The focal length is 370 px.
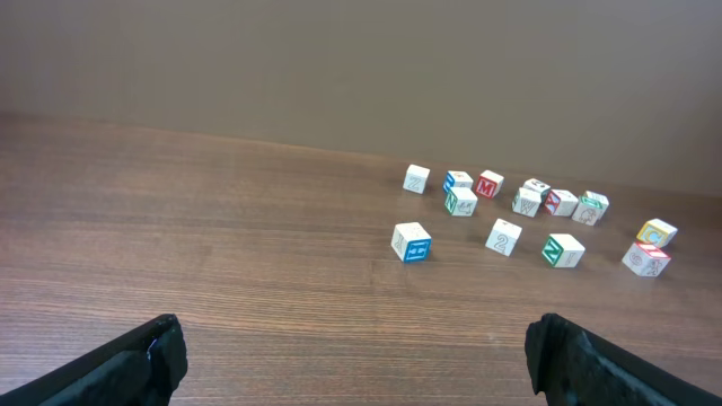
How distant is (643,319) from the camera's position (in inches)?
15.08

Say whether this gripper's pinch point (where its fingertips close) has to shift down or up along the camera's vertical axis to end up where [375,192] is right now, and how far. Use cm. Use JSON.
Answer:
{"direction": "up", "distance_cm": 5.0}

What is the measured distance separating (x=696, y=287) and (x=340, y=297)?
450 mm

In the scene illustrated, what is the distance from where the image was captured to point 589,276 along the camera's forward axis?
432 mm

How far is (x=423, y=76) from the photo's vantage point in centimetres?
57.4

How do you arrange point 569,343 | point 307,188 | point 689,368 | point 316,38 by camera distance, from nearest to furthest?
point 569,343
point 689,368
point 307,188
point 316,38

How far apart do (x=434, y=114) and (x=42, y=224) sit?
0.531m

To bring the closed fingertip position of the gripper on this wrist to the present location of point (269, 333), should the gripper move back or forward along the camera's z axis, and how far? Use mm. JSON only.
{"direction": "forward", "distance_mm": 199}

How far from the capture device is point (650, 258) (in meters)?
0.439

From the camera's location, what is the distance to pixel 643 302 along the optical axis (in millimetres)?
407

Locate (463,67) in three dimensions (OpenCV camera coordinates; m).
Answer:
(0.157, -0.213, 0.569)

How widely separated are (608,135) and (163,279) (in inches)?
28.59

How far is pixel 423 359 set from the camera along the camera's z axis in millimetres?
298

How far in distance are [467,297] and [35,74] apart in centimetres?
67.1

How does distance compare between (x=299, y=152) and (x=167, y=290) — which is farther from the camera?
(x=299, y=152)

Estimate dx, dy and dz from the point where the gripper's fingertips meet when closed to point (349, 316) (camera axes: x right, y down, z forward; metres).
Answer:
(-0.011, 0.065, 0.227)

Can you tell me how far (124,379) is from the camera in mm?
73

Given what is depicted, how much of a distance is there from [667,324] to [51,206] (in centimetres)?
66.0

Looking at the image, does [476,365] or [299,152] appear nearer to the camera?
[476,365]

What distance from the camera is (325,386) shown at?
0.264m

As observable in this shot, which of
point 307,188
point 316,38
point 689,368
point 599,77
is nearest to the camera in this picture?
point 689,368

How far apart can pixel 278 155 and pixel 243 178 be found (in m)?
0.095

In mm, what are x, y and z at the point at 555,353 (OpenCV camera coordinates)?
(46, 35, 86)

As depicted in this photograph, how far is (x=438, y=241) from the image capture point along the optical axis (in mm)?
442

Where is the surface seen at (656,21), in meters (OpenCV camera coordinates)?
(0.447, -0.277, 0.551)

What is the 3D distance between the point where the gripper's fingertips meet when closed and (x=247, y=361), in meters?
0.211
